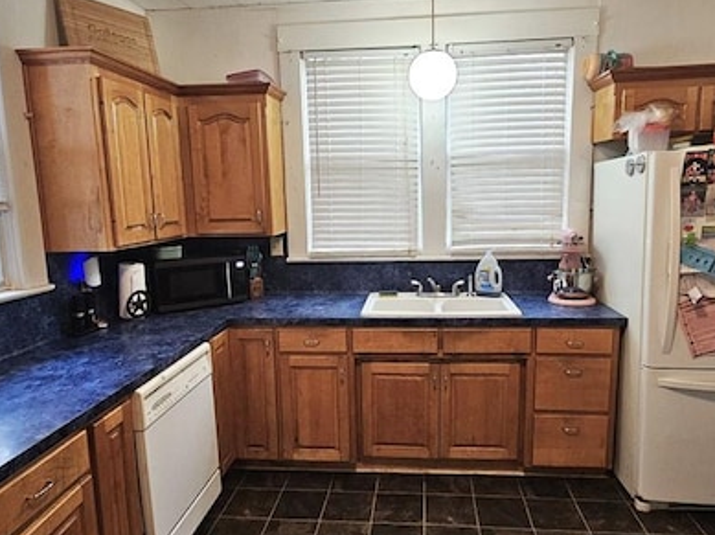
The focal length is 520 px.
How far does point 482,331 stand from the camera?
2601mm

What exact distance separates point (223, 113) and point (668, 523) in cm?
301

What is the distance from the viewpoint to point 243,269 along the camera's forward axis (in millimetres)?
3044

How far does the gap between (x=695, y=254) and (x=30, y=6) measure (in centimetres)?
303

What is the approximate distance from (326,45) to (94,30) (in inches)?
48.0

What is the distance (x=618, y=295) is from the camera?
2.57m

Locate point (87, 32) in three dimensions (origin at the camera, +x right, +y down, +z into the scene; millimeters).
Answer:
(-1304, -1136, 2516)

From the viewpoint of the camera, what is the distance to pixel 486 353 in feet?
8.59

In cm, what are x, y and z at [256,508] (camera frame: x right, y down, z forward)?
(-49, 117, 250)

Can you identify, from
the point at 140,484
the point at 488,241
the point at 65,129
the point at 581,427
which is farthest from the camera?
the point at 488,241

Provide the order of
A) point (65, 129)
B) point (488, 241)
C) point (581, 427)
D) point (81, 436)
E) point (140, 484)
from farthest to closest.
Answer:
point (488, 241)
point (581, 427)
point (65, 129)
point (140, 484)
point (81, 436)

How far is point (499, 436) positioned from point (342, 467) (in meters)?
0.86

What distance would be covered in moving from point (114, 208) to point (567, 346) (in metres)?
2.23

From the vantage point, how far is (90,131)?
220 cm

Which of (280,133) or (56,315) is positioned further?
(280,133)

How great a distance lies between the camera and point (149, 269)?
2802 millimetres

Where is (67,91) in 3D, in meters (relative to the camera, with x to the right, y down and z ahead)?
(-1.22, -0.74, 2.18)

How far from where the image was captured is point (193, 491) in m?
2.20

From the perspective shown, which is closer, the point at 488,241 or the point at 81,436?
the point at 81,436

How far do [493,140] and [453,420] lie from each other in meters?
1.62

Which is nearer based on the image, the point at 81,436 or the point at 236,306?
the point at 81,436

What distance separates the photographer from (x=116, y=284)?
2.71 meters

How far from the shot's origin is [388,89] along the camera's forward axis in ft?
10.0
